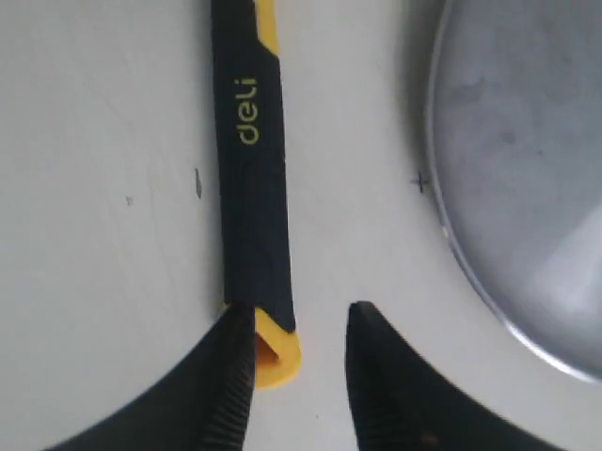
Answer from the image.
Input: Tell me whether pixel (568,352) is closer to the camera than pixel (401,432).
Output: no
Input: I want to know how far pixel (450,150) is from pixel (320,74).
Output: 7.1 centimeters
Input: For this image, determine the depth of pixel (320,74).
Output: 21.8 centimeters
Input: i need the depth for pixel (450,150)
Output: 22.0 centimeters
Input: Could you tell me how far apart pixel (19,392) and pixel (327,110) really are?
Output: 20.1 centimeters
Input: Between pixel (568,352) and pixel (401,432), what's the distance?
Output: 20.6 centimeters
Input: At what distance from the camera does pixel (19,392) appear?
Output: 22.5 centimeters
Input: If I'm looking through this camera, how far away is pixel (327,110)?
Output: 22.0 centimeters
